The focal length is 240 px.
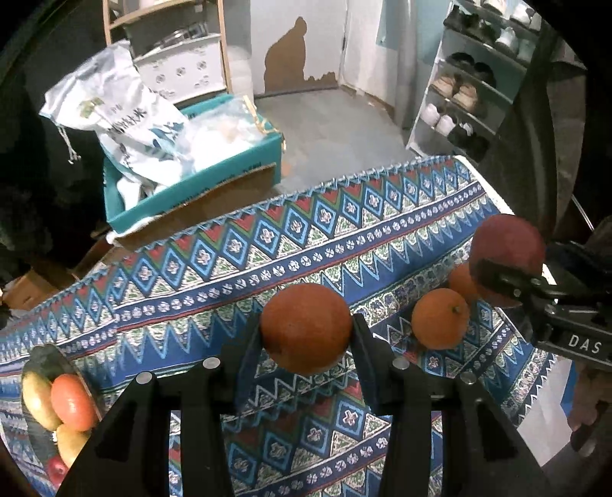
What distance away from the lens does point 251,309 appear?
0.222 meters

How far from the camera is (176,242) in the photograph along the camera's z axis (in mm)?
231

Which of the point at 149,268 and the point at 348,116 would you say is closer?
the point at 149,268

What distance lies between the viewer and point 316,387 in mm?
192

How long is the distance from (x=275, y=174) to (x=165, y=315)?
36.0 centimetres

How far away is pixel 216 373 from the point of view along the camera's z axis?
68mm

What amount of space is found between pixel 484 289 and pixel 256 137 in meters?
0.406

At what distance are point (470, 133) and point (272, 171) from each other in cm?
84.3

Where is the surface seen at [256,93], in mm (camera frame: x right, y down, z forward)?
(-310, -1055, 1215)

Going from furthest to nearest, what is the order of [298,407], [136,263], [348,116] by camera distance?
[348,116], [136,263], [298,407]

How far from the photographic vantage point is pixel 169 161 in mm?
361

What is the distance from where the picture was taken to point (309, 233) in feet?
0.859

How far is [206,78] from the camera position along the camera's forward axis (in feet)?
1.390

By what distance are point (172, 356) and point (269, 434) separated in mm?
112

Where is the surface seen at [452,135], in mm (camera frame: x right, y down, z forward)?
(620, -512, 739)

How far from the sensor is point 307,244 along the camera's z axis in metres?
0.258

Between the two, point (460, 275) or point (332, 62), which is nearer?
point (460, 275)

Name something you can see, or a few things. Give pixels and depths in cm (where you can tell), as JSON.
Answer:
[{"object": "teal box", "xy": [198, 180], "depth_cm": 34.3}, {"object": "patterned tablecloth", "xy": [229, 268], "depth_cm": 23.6}, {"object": "dark plate", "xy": [41, 356]}, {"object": "shoe rack", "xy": [463, 96], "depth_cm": 59.3}, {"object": "white printed bag", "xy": [118, 119]}]
